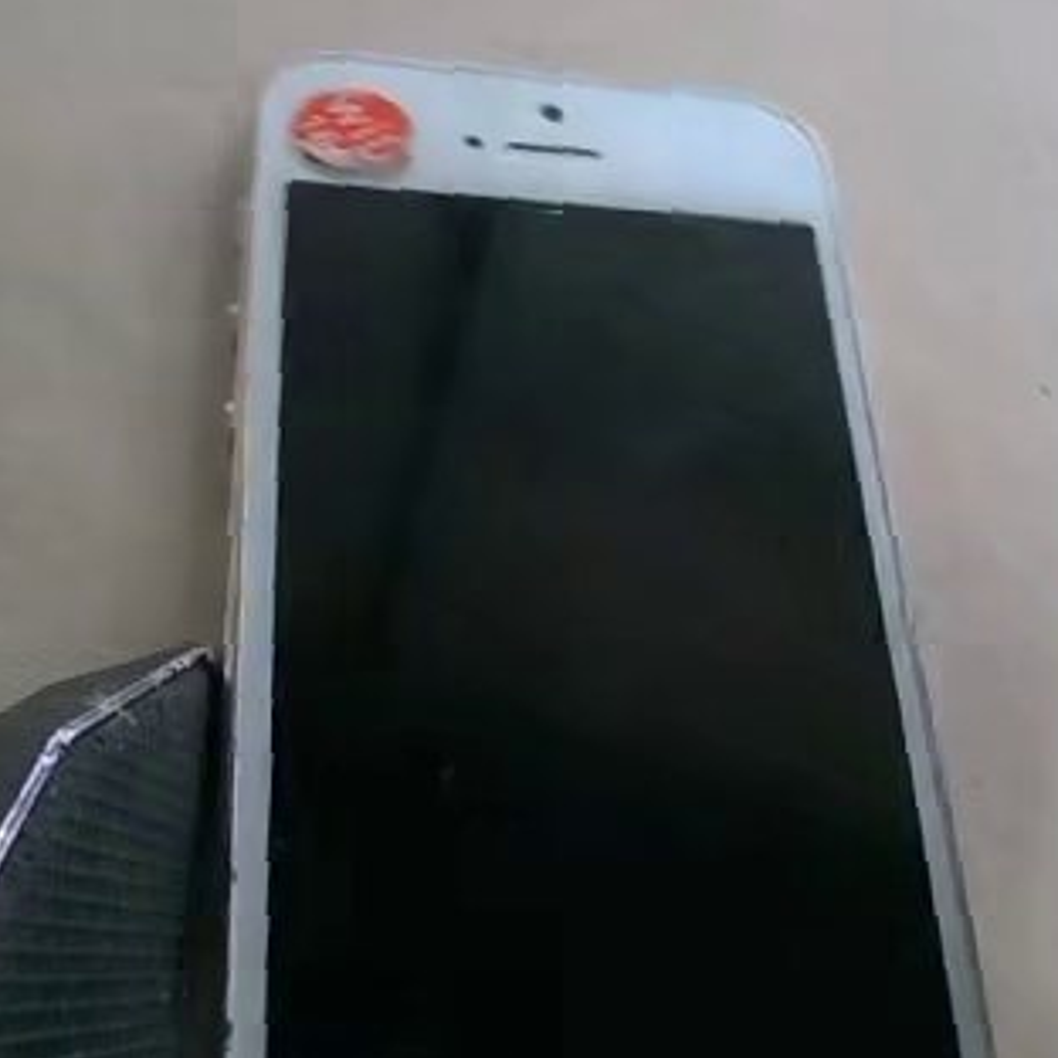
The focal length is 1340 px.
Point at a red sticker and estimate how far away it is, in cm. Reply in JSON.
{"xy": [340, 130], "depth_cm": 12.8}
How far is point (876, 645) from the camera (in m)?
0.12
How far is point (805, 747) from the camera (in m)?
0.11
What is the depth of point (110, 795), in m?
0.08
